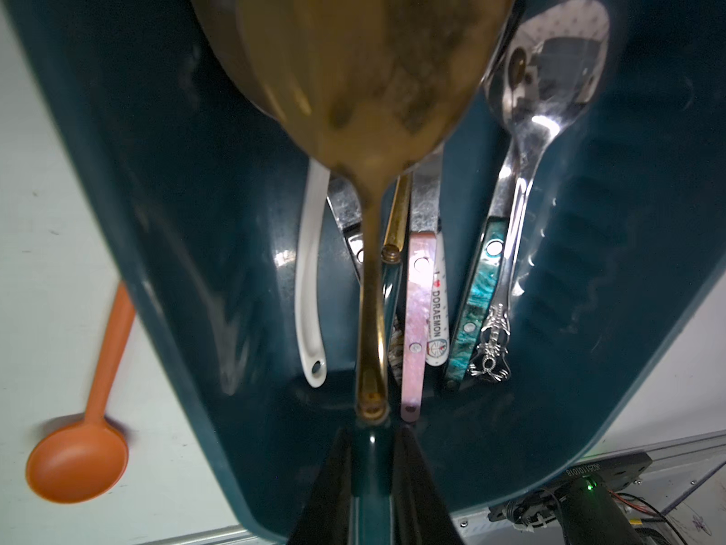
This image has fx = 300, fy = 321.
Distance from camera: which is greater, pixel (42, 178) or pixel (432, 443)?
Pixel (432, 443)
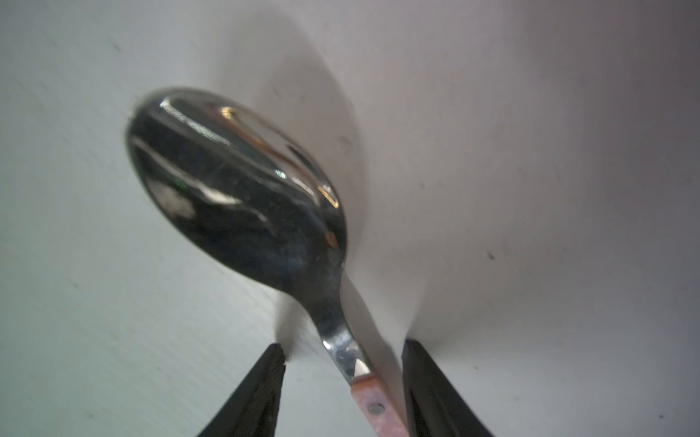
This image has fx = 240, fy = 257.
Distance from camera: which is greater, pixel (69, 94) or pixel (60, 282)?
Pixel (60, 282)
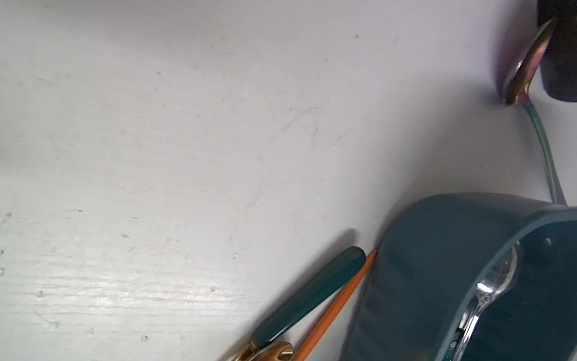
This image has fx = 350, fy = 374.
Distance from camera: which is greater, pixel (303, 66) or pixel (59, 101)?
Pixel (303, 66)
